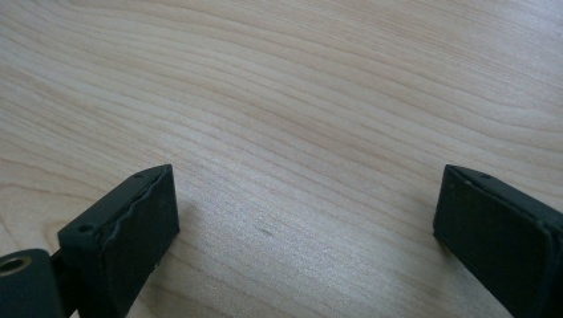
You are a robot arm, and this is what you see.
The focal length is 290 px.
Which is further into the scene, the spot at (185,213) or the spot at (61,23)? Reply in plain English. Of the pair the spot at (185,213) and the spot at (61,23), the one farther out is the spot at (61,23).
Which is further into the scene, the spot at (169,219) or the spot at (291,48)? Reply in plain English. Of the pair the spot at (169,219) and the spot at (291,48), the one farther out is the spot at (291,48).
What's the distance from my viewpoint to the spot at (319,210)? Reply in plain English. From the lens, the spot at (319,210) is about 3.9 inches away.
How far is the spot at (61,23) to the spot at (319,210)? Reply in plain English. The vector from the spot at (61,23) to the spot at (319,210) has a length of 6.1 inches.
